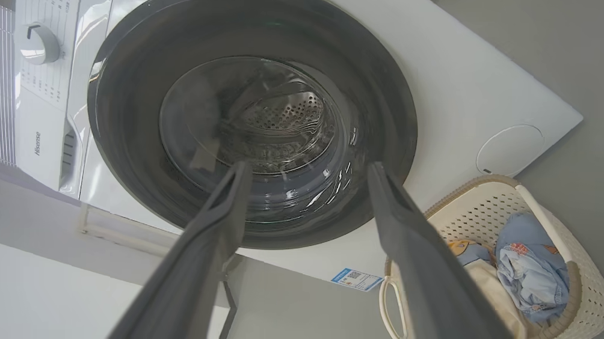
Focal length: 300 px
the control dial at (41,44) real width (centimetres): 5.3
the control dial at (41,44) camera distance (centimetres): 38.4
